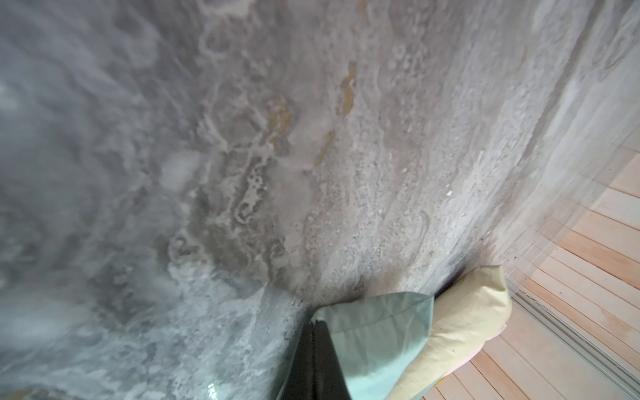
Operator: Estimate depth: the spot at (147, 163).
A. 0.047 metres B. 0.030 metres
Robot: A
Operator: Estimate depth: the spot at (555, 348).
A. 0.308 metres B. 1.380 metres C. 0.652 metres D. 2.923 metres
Robot: C
Operator: Estimate depth: the spot at (134, 361).
A. 0.121 metres B. 0.075 metres
Robot: B
Operator: Estimate depth: the spot at (343, 298).
A. 0.125 metres B. 0.216 metres
Robot: A
